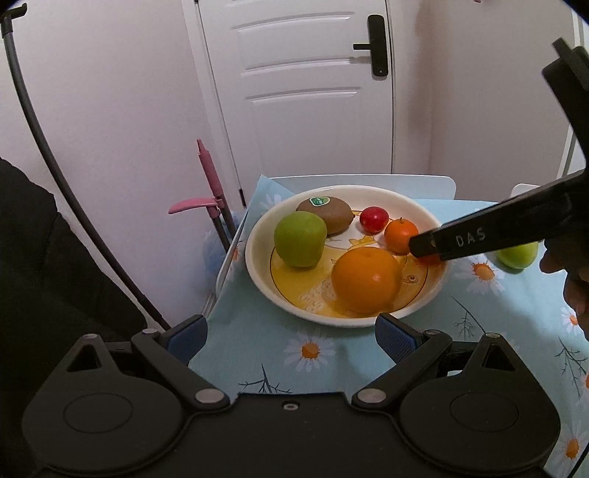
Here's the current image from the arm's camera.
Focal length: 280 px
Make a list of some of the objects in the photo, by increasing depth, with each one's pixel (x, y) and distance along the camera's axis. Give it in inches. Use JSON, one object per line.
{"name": "orange fruit", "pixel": [366, 280], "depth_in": 8.0}
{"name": "green apple", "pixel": [519, 257], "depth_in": 8.4}
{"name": "green apple", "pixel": [300, 236], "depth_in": 9.7}
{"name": "orange fruit", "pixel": [397, 234], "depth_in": 10.1}
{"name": "white bowl", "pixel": [260, 246], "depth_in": 10.9}
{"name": "small red fruit", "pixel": [373, 220], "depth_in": 11.3}
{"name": "brown kiwi", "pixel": [337, 215], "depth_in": 11.4}
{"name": "white chair", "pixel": [520, 188], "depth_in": 11.8}
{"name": "white chair", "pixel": [412, 186], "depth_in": 13.3}
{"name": "pink handle", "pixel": [207, 164], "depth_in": 17.9}
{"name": "pink handle", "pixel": [211, 204], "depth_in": 20.0}
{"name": "black door handle", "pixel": [377, 46], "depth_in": 32.0}
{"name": "white door", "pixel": [296, 97], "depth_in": 40.7}

